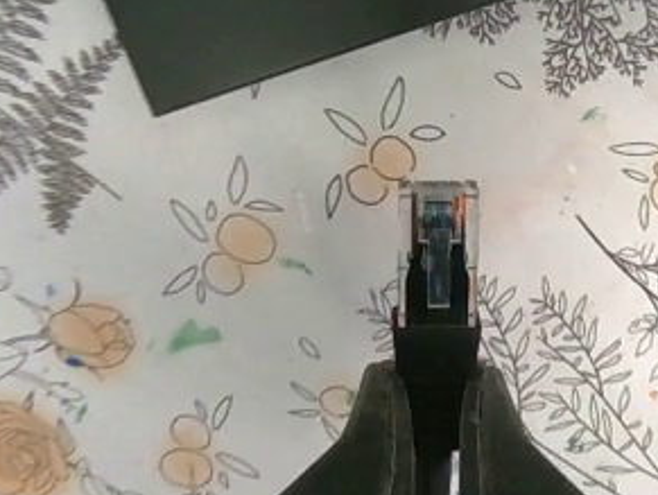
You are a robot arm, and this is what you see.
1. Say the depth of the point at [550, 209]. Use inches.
7.2 inches
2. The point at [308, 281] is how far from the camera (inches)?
7.7 inches
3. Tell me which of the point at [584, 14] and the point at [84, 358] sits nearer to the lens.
the point at [584, 14]
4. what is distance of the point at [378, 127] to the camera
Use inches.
7.2 inches
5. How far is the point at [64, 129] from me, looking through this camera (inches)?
7.7 inches
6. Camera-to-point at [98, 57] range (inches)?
7.4 inches
